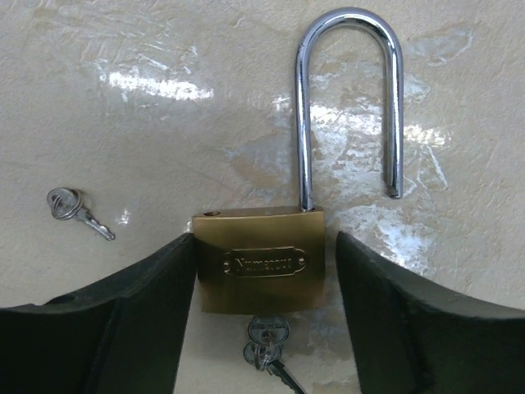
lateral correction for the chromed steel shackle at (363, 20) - Right
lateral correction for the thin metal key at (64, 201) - Left
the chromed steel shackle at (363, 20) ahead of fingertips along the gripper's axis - 61 millimetres
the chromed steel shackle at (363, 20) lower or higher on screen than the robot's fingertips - Higher
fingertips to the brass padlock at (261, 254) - 11 millimetres
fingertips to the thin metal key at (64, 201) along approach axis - 13 millimetres
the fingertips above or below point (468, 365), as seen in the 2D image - Above
